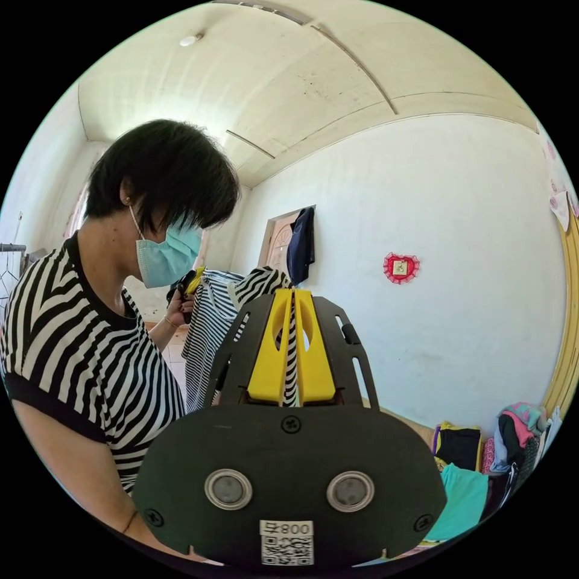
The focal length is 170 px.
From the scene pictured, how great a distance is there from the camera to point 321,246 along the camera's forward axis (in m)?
1.707

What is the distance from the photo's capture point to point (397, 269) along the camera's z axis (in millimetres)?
1138

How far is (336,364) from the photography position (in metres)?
0.069

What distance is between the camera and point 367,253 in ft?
4.390

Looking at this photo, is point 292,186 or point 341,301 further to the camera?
point 292,186

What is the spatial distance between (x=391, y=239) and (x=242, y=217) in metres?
2.972

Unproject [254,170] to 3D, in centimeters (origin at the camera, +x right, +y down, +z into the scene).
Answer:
(-64.5, -225.3, 258.6)

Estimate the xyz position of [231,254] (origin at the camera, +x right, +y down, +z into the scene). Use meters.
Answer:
(-1.172, -0.795, 3.244)

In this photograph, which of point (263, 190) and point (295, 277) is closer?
point (295, 277)

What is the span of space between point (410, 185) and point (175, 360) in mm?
3398

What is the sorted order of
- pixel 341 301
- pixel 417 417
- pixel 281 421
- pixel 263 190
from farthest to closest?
pixel 263 190 → pixel 341 301 → pixel 417 417 → pixel 281 421

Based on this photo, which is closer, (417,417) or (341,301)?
(417,417)

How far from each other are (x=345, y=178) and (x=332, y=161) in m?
0.423

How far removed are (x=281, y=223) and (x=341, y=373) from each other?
99.07 inches

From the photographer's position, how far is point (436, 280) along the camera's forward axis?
2.976 ft

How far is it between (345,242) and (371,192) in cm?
56.3

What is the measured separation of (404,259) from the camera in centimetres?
110.3

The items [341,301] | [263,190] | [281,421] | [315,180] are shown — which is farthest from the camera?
[263,190]

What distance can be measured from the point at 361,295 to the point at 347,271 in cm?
26.0

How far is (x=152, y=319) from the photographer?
253.1 cm

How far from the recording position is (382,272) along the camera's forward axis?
122.2 centimetres

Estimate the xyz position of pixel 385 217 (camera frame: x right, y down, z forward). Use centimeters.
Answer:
(82.4, -65.6, 122.7)

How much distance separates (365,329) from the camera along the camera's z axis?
4.119ft
